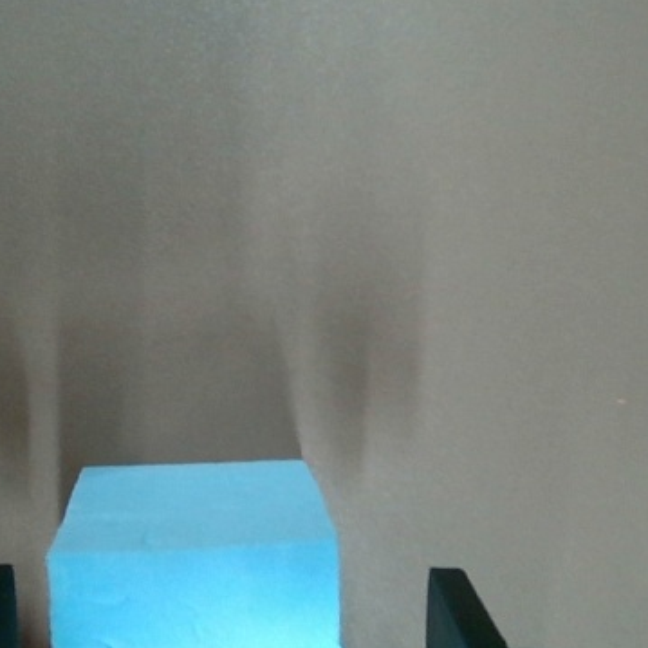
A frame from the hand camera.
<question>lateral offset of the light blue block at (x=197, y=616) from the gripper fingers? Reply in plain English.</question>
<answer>Taken left-right from the claw, the light blue block at (x=197, y=616) is located 0.002 meters to the left.</answer>
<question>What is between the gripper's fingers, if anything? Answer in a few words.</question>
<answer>A light blue block</answer>
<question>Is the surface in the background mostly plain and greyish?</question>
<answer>Yes, it is a mostly plain, greyish surface.</answer>
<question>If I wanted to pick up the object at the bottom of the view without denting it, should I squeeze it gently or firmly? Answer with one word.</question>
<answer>Gently</answer>
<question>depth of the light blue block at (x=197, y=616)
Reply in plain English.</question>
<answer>The image puts the light blue block at (x=197, y=616) at a depth of 0.127 meters.</answer>
